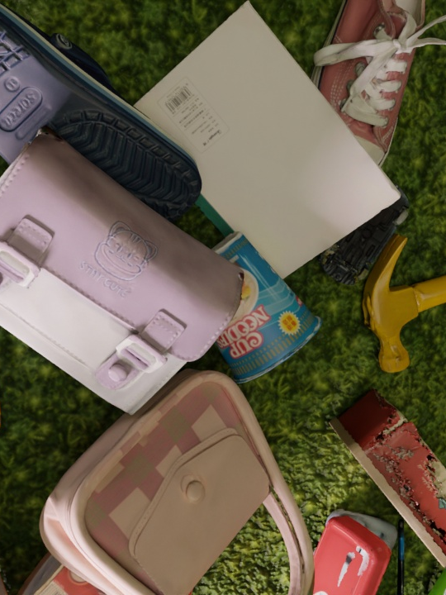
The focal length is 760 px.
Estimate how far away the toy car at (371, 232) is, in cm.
71.7
